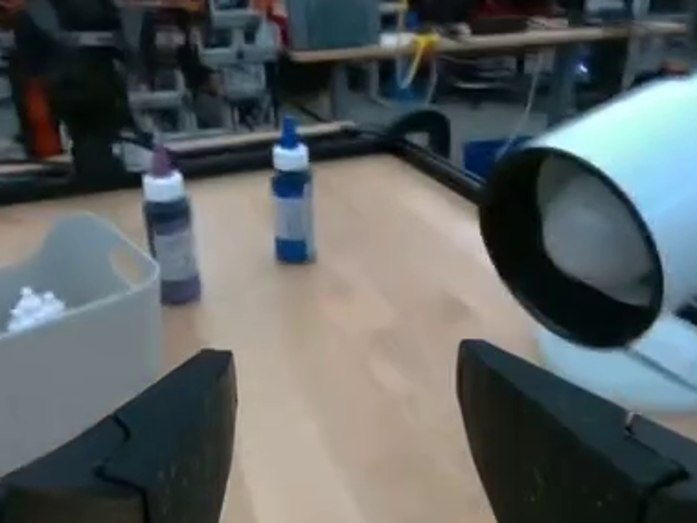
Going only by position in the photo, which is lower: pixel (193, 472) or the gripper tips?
Pixel (193, 472) is lower in the photo.
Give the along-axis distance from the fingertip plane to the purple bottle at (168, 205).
About 31.1 cm.
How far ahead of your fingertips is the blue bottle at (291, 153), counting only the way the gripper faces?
About 36.6 cm, forward only.
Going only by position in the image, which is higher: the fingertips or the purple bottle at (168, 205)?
The purple bottle at (168, 205) is higher in the image.
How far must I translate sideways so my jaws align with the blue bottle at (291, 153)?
About 1.3 cm to the left.
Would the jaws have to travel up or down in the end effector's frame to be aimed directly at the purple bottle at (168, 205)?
It's down in the gripper's frame.
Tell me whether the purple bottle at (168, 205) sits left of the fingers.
Yes.
